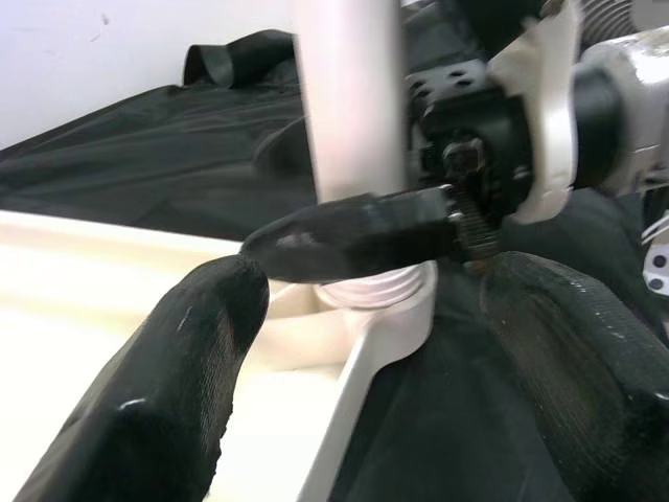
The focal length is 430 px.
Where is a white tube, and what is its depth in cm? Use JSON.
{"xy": [349, 39], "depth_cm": 12.2}
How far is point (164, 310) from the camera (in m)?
0.069
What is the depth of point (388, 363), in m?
0.183
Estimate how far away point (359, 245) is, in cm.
11.8
